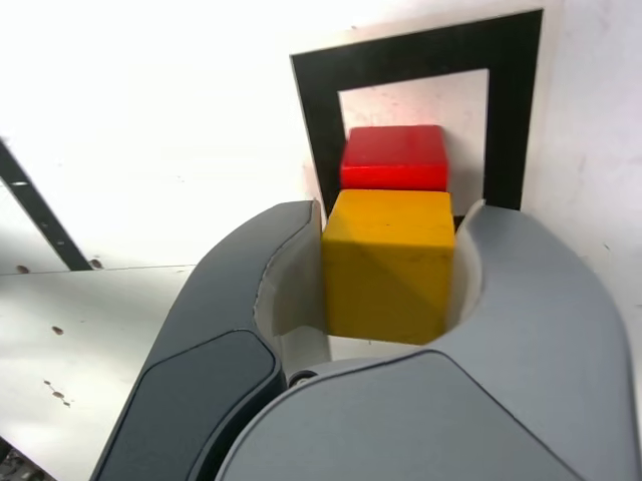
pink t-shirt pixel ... not visible
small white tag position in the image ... not visible
